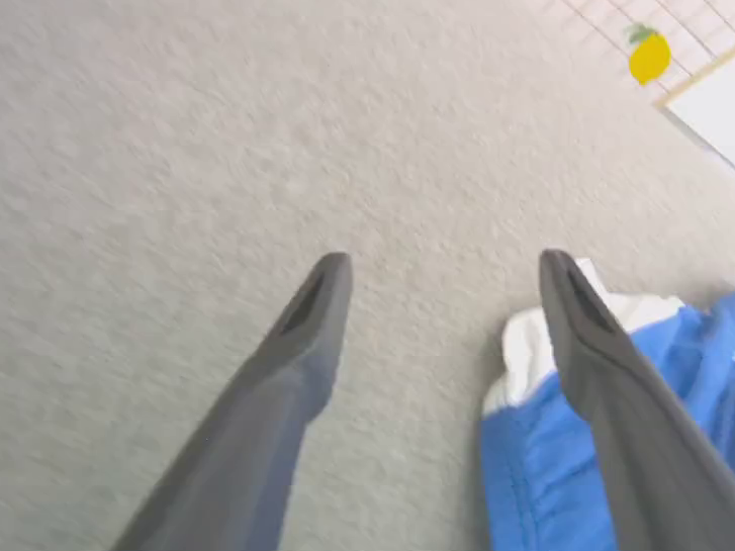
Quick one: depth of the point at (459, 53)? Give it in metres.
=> 0.275
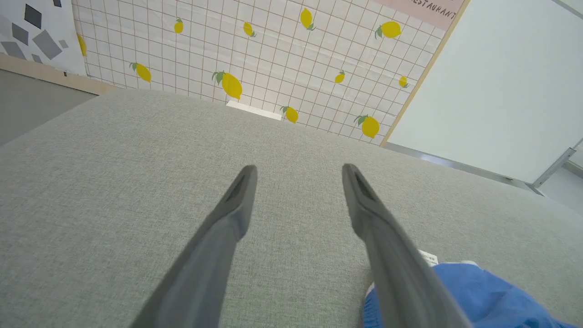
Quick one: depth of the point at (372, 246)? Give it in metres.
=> 0.072
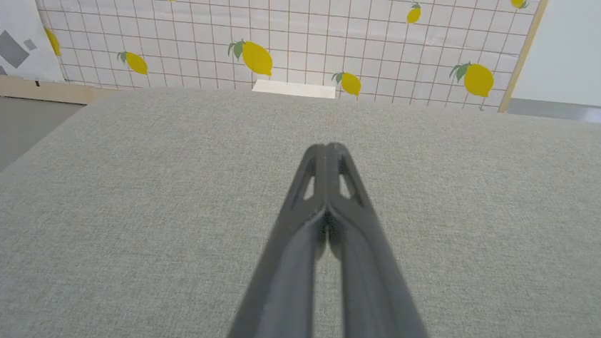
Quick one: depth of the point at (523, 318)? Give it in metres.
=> 0.203
